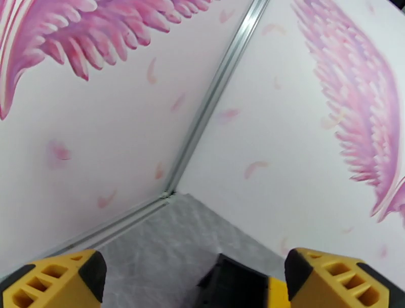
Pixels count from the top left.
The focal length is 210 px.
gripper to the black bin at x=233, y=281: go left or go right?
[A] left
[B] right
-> B
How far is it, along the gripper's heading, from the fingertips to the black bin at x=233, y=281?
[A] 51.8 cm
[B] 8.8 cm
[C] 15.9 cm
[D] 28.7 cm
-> C
